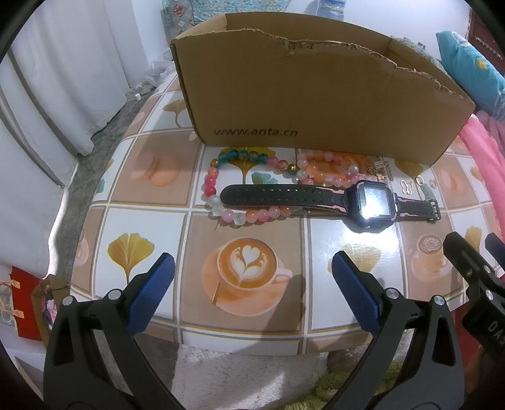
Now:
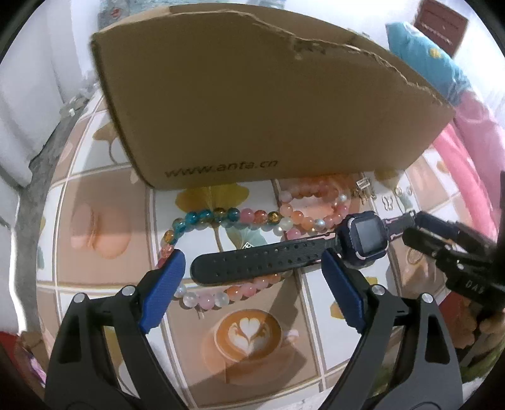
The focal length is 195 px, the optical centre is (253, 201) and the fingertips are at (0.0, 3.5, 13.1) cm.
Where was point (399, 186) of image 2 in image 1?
[421, 177]
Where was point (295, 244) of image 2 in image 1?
[304, 188]
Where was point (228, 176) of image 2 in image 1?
[260, 140]
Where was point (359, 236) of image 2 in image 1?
[366, 198]
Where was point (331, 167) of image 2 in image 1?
[346, 145]
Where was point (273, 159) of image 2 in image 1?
[294, 129]
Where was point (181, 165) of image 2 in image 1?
[226, 126]
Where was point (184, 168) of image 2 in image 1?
[227, 128]
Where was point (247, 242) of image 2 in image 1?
[267, 183]
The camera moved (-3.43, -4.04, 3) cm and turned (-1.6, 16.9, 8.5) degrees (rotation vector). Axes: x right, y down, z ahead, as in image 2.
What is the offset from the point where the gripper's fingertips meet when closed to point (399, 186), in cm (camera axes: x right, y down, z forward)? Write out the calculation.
Same point in image 1: (421, 177)
Lens distortion: too large to triangulate
Estimated depth ≈ 17.8 cm
Right of the camera ≈ 16.9 cm
Down from the camera ≈ -1.8 cm
From the fingertips = (right, down, depth) − fingertips = (16.9, -1.8, 17.8) − (0.0, 3.5, 13.1) = (16.9, -5.3, 4.7) cm
Is that point where the fingertips would close? no
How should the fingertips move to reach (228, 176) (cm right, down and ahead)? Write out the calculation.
Same point in image 1: (260, 140)
Lens distortion: small
With the camera's turn undone = (260, 140) rotated by (1.6, -16.9, -8.5) degrees = (191, 135)
Parallax in y = 135 − 176 = -41 px
Pixels from centre = 135 − 201 = -66 px
Depth = (focal length × move down − pixels from centre × move ahead) / parallax = (195 × (-4.04) − (-66) × 3) / (-41) = (-787.8 − (-198)) / (-41) = -589.8 / (-41) = 14.4 cm
Right of the camera = (x − centre x) × depth / focal length = (228 − 253) × 14.4 / 195 = -1.8 cm
Down from the camera = (y − centre y) × depth / focal length = (176 − 201) × 14.4 / 195 = -1.8 cm
From the fingertips = (right, down, depth) − fingertips = (-1.8, -1.8, 14.4) − (0.0, 3.5, 13.1) = (-1.8, -5.3, 1.3) cm
Is that point where the fingertips would close? no
